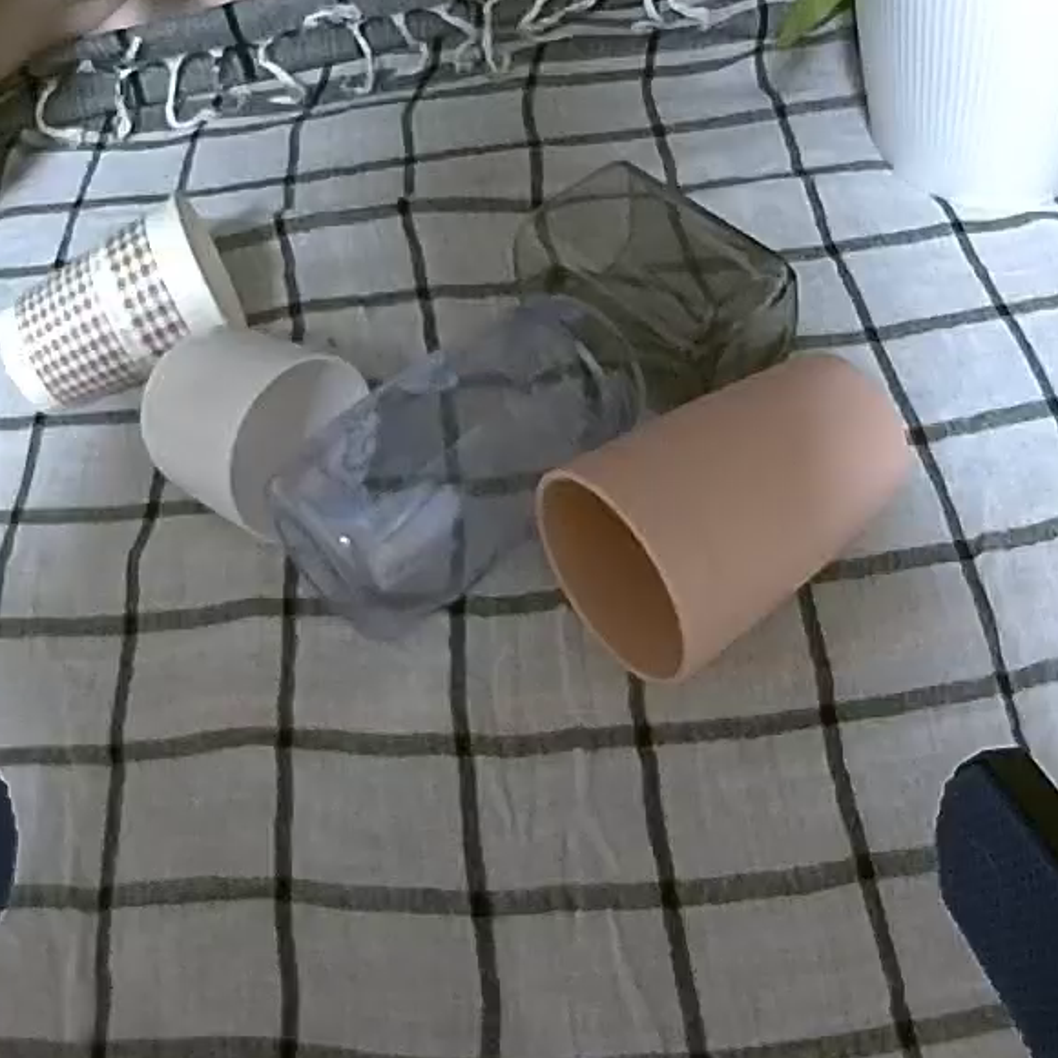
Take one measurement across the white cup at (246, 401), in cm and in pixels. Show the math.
Physical span: about 6.2 cm
Edges: (187, 492), (285, 343)
Apparent span = sqrt((285 - 187)^2 + (492 - 343)^2) = 178 px
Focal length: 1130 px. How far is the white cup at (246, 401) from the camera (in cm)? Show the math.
Distance = focal length * physical span / apparent span = 1130 * 6.2 / 178 = 39.4 cm
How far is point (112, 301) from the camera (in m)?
0.428
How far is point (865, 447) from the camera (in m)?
0.333
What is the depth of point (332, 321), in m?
0.477
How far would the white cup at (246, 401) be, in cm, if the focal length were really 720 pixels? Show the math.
Distance = focal length * physical span / apparent span = 720 * 6.2 / 178 = 25.1 cm
